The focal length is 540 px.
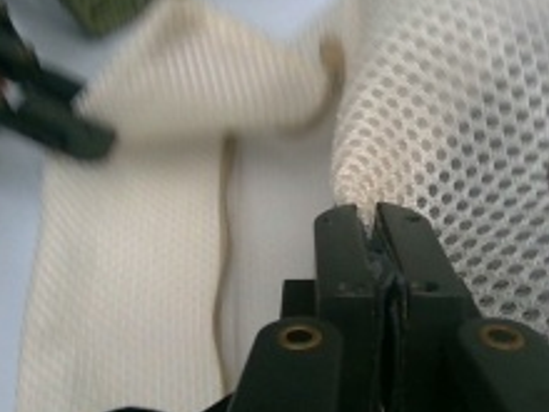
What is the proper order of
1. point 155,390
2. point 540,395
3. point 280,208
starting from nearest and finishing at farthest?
point 540,395, point 155,390, point 280,208

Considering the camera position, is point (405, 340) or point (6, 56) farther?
point (6, 56)

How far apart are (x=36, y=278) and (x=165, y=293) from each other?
55 mm

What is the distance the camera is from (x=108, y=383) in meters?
0.209

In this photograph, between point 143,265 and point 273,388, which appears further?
point 143,265

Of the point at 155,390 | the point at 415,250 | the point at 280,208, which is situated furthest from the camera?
the point at 280,208

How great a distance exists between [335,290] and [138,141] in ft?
0.606

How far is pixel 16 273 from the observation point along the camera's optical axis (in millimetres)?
257

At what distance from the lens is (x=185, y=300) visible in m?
0.223

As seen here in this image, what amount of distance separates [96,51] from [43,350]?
17.1cm

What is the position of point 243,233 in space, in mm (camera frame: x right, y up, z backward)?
(-13, -12, -239)

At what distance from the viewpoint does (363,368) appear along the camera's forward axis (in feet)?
0.254

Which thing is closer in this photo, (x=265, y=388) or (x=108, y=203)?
(x=265, y=388)

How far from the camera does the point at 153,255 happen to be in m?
0.233

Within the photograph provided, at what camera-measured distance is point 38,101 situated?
0.227 metres

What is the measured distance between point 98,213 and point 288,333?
0.625 ft

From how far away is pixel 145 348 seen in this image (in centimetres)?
21.4

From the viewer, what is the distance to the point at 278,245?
23.4 cm

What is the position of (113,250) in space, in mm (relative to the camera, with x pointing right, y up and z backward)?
(-67, -19, -235)

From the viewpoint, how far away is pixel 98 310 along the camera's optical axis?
222mm

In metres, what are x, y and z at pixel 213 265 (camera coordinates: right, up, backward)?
(-0.025, -0.025, -0.230)

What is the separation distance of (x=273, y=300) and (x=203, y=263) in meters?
0.033

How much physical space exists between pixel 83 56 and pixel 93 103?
9.8cm
